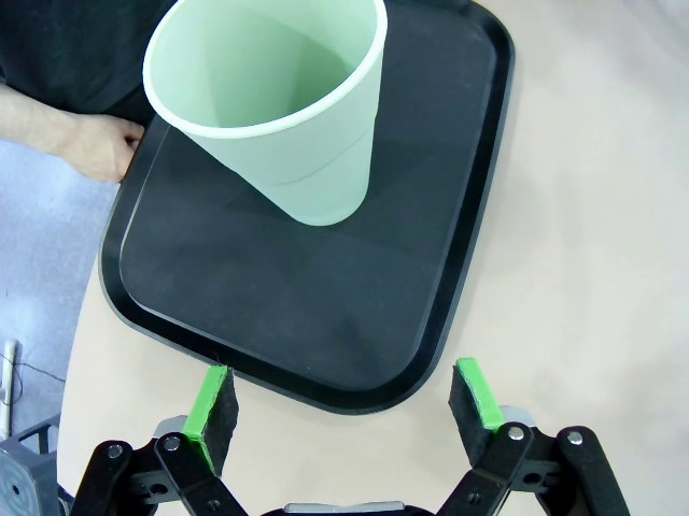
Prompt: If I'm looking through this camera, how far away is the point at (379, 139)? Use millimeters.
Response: 267 millimeters

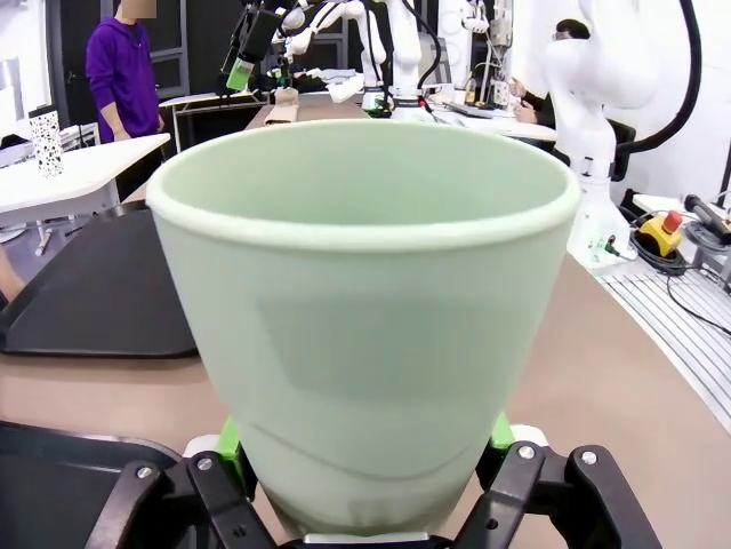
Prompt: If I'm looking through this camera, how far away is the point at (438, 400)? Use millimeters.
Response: 67 millimeters

